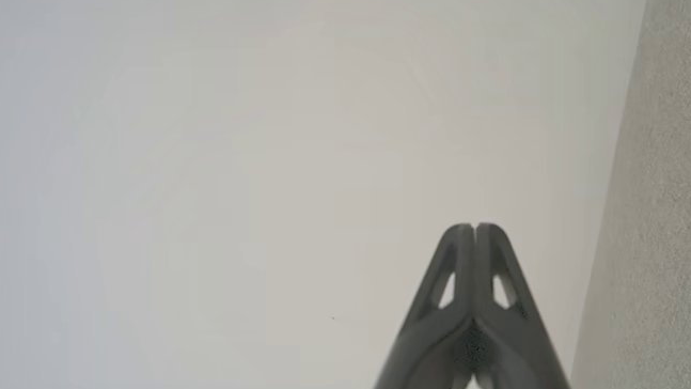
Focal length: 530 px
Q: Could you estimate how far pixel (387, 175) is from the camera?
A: 67.6 cm
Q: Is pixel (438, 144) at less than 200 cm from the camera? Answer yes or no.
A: yes
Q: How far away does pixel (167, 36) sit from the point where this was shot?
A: 60.3 cm
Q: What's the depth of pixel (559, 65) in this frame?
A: 58.2 cm
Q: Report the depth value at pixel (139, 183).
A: 68.0 cm
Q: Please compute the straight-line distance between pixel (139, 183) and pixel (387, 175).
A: 28.6 cm
